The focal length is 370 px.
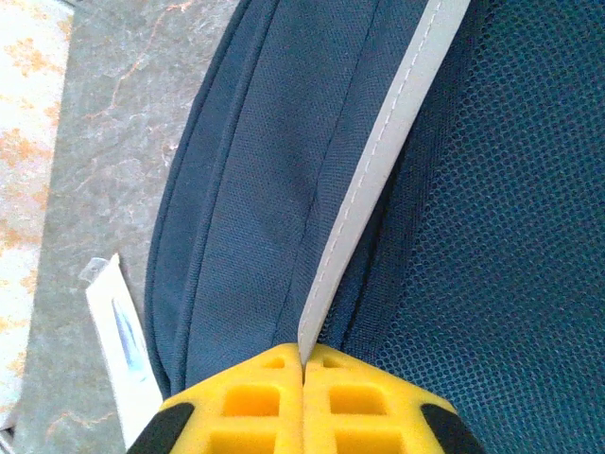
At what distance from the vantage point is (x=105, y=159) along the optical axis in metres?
0.486

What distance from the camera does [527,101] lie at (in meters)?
0.085

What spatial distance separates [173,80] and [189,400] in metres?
0.427

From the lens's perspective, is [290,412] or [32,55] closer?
[290,412]

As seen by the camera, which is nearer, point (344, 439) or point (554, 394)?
point (344, 439)

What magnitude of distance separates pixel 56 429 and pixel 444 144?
2.116 feet

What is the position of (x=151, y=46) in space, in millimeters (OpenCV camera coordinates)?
(-189, -217, 448)

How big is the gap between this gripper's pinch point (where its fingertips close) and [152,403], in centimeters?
37.7

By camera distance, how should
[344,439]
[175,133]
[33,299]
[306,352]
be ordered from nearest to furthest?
[344,439] → [306,352] → [175,133] → [33,299]

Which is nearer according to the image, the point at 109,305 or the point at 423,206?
the point at 423,206

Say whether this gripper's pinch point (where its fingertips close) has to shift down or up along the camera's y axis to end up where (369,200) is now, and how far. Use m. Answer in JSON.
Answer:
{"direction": "up", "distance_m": 0.039}

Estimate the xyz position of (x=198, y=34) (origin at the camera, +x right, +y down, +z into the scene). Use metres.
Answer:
(-0.119, -0.208, 0.403)

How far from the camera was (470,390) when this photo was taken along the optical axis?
93 millimetres

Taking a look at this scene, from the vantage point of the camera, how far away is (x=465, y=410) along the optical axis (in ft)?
0.304

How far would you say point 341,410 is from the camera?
0.071 metres

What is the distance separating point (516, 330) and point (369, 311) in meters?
0.038

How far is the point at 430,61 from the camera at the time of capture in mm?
60

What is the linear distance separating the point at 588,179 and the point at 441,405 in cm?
6.7

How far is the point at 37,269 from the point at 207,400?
0.707 metres

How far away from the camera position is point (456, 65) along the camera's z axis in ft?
0.265

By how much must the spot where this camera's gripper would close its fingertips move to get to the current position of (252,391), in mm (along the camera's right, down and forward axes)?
(-11, -3, -22)

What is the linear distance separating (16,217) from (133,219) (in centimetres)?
28.9

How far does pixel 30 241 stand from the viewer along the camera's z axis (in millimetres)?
602

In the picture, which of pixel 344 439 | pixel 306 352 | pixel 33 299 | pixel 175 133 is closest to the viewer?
pixel 344 439

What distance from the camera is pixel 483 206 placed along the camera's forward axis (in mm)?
88

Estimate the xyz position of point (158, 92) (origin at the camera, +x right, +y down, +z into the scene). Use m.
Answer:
(-0.175, -0.156, 0.435)

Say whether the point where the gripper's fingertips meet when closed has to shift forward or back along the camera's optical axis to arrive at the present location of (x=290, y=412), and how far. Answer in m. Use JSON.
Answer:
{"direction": "back", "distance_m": 0.032}
